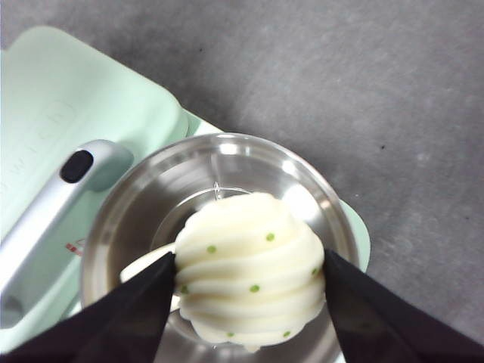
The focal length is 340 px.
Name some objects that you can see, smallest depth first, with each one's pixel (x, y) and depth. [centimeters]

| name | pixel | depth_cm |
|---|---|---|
| cream white piece | [249, 274] | 10.0 |
| stainless steel bowl | [147, 209] | 22.1 |
| mint green base | [60, 94] | 27.4 |

